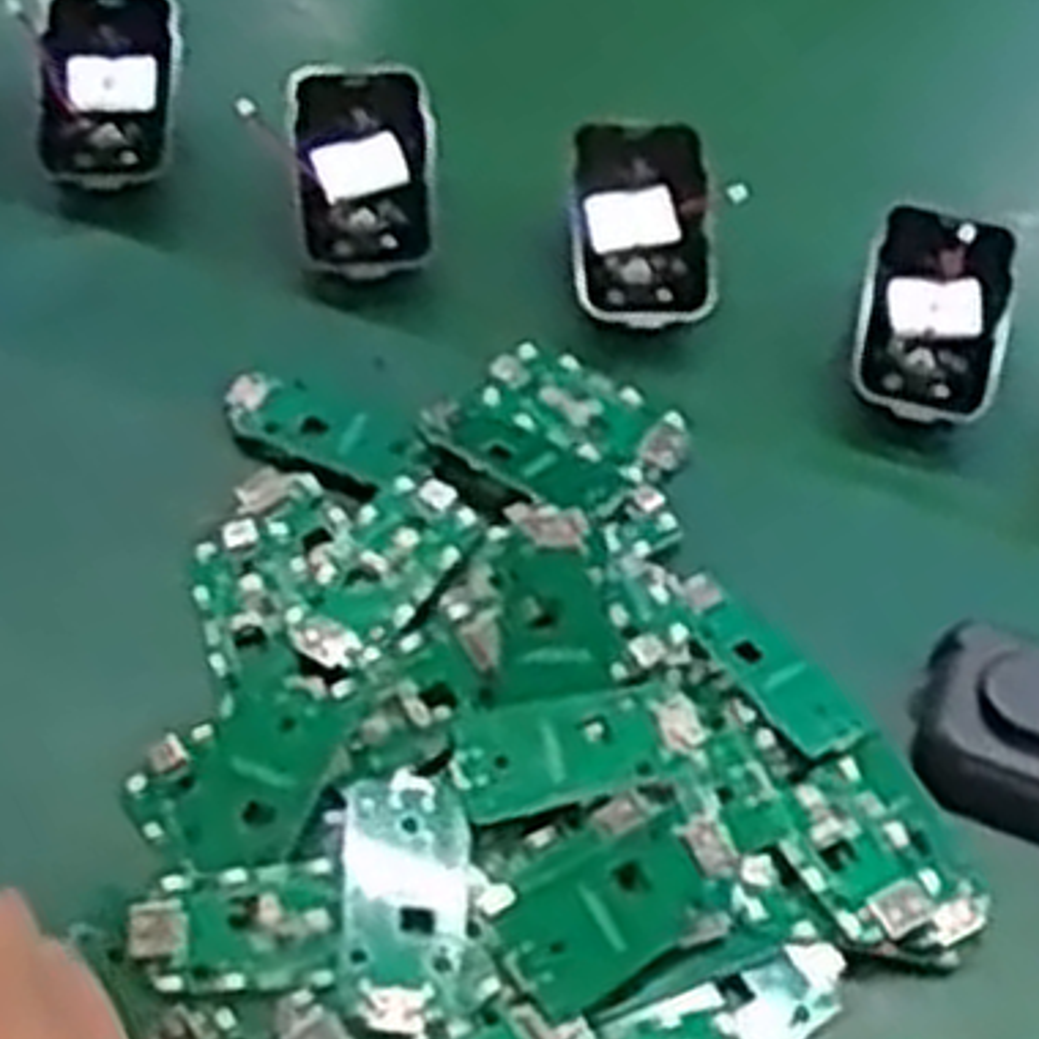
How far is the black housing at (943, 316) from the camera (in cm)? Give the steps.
Endpoints: (929, 207), (929, 427)
Physical span ≈ 6.8 cm
Apparent span = 427 - 207 = 220 px
Focal length ≈ 2090 px
Distance = focal length × physical span / apparent span = 2090 × 6.8 / 220 = 64.6 cm
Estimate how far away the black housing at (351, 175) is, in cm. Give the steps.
Endpoints: (359, 68), (367, 283)
Physical span ≈ 6.9 cm
Apparent span = √((367 - 359)² + (283 - 68)²) = 215 px
Distance = focal length × physical span / apparent span = 2090 × 6.9 / 215 = 67.1 cm
